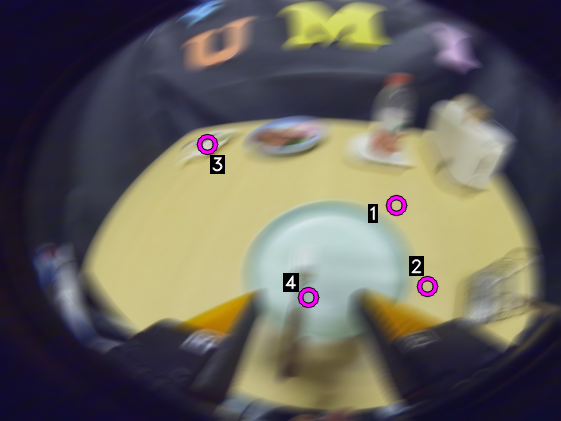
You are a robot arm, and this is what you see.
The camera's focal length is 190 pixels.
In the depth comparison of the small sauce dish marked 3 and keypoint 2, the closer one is keypoint 2.
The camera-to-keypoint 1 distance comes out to 28.1 cm.
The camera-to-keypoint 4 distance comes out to 20.3 cm.
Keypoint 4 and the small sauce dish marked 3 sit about 55.8 cm from each other.
